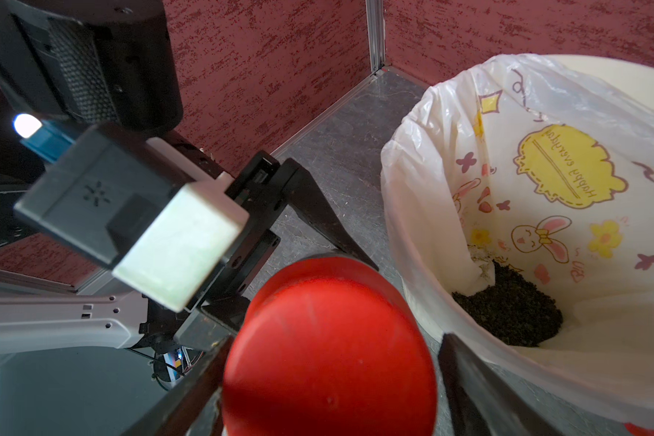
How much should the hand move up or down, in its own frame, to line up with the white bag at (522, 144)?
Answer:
Up by 3.3cm
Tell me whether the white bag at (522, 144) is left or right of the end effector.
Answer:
Right
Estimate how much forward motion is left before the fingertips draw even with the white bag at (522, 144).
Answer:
19.4cm
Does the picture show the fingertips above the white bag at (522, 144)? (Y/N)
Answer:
N
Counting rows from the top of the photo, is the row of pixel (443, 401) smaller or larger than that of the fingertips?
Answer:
Larger
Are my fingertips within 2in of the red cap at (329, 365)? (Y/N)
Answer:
Y
